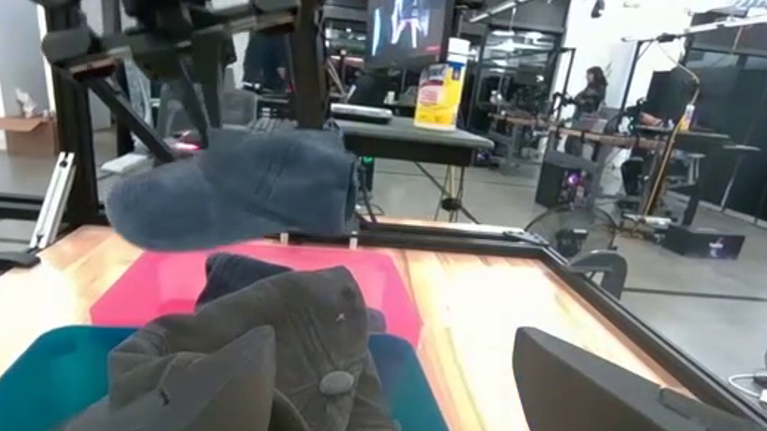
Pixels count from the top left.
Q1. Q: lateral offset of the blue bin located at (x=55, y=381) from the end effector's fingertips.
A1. Left 8.5 inches

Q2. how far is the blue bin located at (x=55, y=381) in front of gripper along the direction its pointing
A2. 6.9 inches

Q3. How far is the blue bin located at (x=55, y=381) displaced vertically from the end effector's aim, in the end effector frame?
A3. Down 5.1 inches

